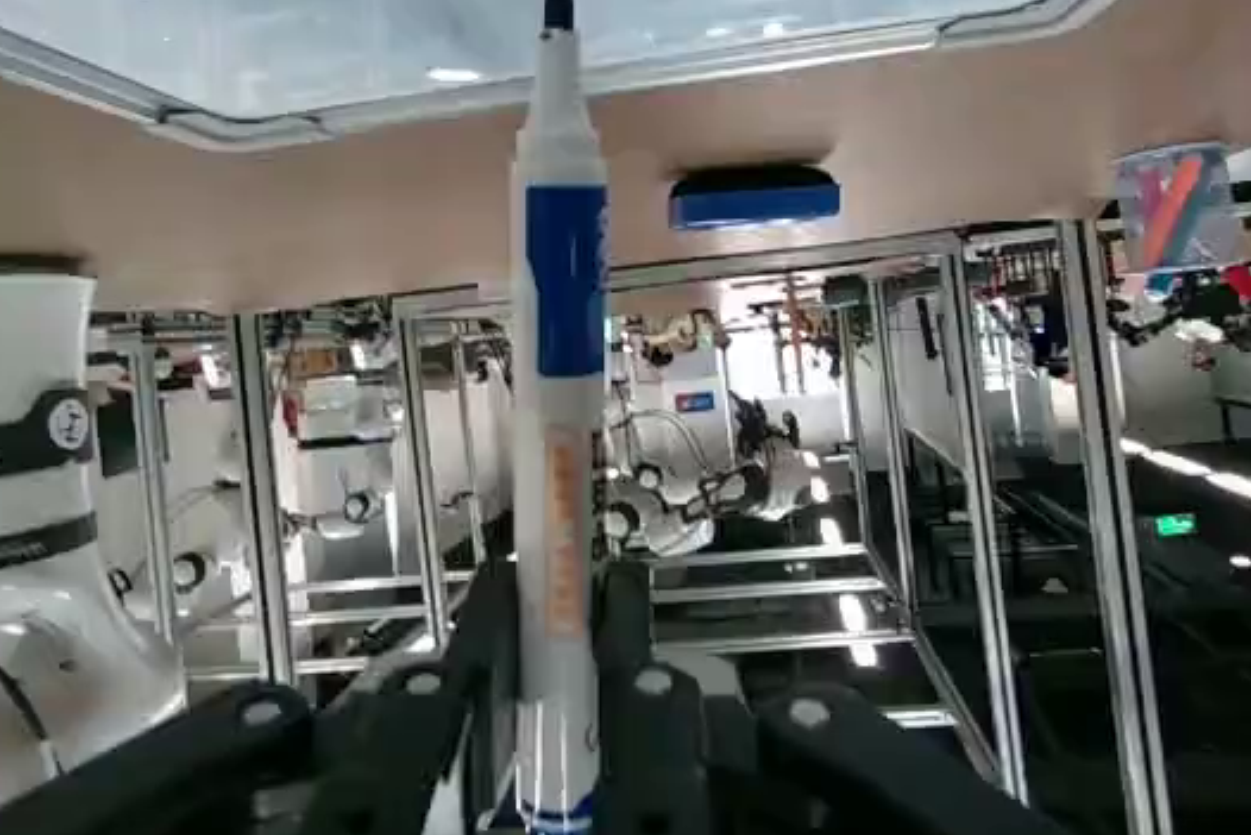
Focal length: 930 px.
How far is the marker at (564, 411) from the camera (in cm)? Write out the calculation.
Real size ≈ 1.3 cm
Edges: (517, 411), (602, 411)
Size in pixels = 602 − 517 = 85 px
Depth = focal length × real size / size in pixels = 930 × 1.3 / 85 = 14.2 cm
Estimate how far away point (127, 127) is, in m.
0.34
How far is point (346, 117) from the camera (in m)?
0.33
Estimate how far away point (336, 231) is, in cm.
68.9
